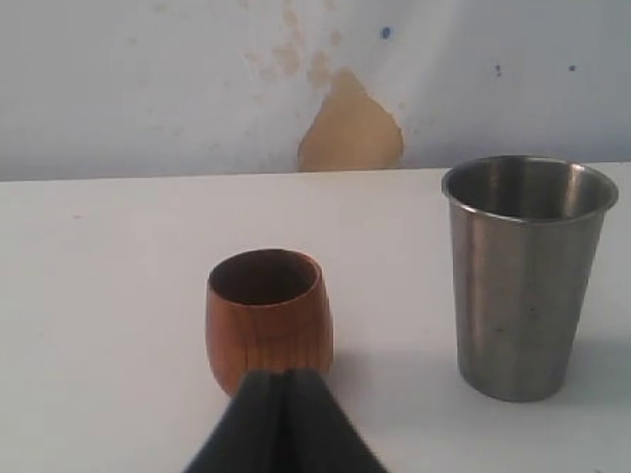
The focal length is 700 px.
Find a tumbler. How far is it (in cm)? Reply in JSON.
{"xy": [524, 275], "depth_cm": 35.7}
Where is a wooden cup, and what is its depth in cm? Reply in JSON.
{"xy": [265, 318], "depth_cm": 38.3}
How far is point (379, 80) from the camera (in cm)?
74.4
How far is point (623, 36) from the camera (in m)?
0.702
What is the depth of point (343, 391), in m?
0.424
